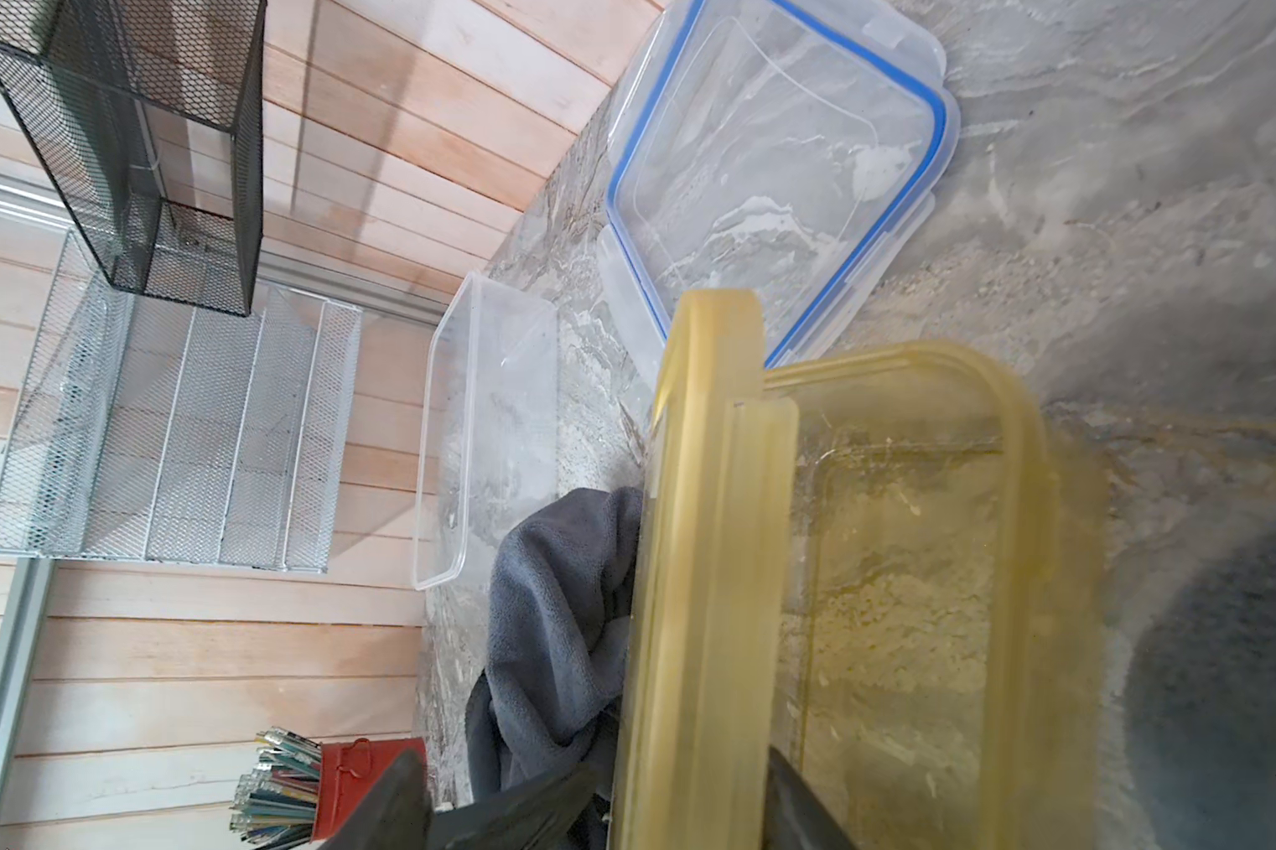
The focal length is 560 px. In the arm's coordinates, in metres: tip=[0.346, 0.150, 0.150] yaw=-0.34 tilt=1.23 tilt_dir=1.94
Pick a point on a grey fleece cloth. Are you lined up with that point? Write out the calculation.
Grey fleece cloth: at (1235, 724)
Where the gripper would land, going straight down: (1032, 741)
Gap right in the picture ≈ 0.042 m
Gap up in the picture ≈ 0.007 m
Picture right, in the arm's axes = (cos(yaw), sin(yaw)) = (cos(-0.34), sin(-0.34)) = (0.943, -0.333)
Picture up, in the arm's axes = (-sin(yaw), cos(yaw)) = (0.333, 0.943)
Move = gap right · picture right + gap up · picture up = 0.042 · (0.943, -0.333) + 0.007 · (0.333, 0.943) = (0.042, -0.007) m
New position = tip + move = (0.346, 0.150) + (0.042, -0.007) = (0.388, 0.143) m
Distance to move = √(0.042² + (-0.007)²) = 0.043 m
Lined up (within 0.02 m)? 0.043 ≥ 0.02, so no
